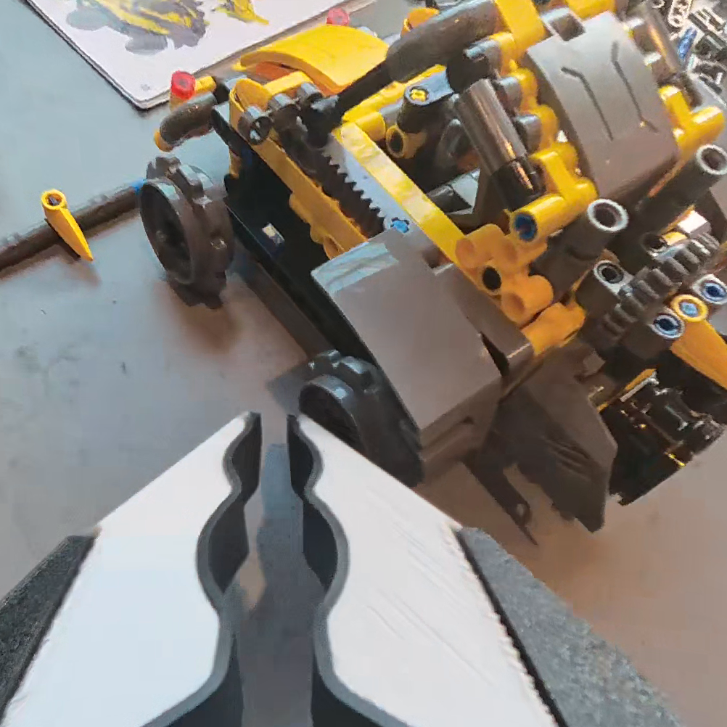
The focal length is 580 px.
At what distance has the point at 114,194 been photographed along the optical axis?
0.203m

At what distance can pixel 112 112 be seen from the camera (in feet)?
0.765

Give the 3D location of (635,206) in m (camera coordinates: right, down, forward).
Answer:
(0.059, -0.032, 0.152)

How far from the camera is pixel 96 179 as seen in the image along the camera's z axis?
214 millimetres

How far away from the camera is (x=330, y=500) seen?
0.101 meters

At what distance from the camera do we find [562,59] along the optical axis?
13.4 centimetres

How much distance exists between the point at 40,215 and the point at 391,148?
120 millimetres

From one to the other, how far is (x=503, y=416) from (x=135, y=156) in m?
0.163

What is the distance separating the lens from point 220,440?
119 millimetres

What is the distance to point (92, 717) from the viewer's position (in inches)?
2.21

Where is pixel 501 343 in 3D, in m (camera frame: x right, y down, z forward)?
(0.029, -0.002, 0.138)

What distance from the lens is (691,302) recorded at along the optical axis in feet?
0.469
